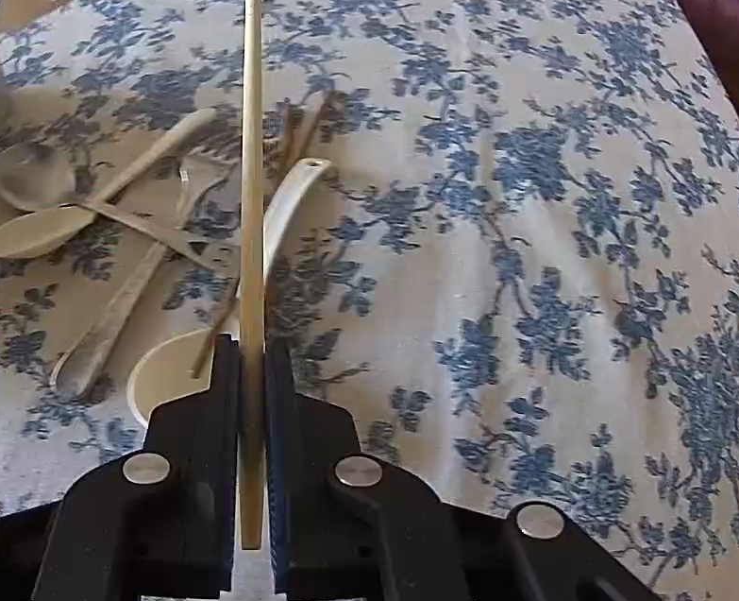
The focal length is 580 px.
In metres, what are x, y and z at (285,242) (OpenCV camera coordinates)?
(-0.041, -0.028, 0.281)

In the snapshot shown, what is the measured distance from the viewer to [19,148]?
0.29 meters

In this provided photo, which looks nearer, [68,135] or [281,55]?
[68,135]

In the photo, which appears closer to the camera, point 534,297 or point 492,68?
point 534,297

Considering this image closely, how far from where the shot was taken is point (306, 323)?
25.9 cm

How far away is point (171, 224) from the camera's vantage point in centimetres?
27.8

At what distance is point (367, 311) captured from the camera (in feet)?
0.87

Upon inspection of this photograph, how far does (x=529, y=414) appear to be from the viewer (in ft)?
0.81

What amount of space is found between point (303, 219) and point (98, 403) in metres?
0.13

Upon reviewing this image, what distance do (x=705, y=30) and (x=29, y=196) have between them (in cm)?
86.5

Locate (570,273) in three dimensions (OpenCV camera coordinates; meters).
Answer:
(0.104, -0.011, 0.288)

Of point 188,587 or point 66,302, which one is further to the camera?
point 66,302

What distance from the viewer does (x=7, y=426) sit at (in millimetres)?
211

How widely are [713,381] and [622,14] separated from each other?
1.170ft

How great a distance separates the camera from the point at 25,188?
0.915 feet

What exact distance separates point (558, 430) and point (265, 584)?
13.6 cm

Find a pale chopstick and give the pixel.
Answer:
(252,162)

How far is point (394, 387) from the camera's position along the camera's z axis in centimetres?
24.7
